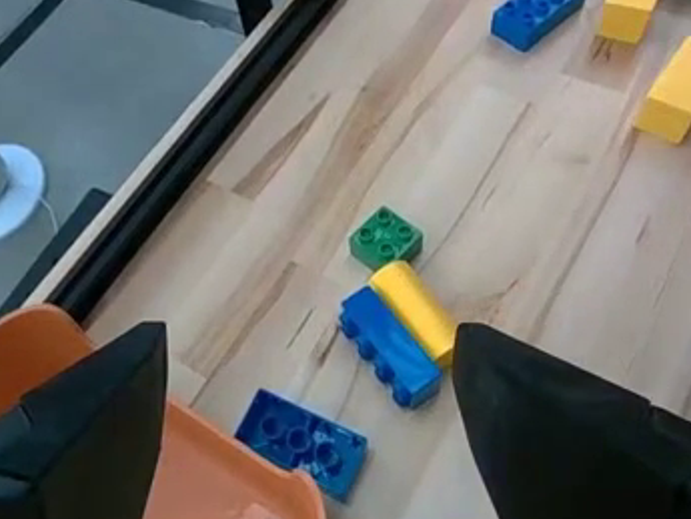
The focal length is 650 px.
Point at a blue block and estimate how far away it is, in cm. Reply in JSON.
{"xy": [301, 437], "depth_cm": 34.2}
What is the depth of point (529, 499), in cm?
8.4
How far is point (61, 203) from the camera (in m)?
1.587
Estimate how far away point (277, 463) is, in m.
0.334
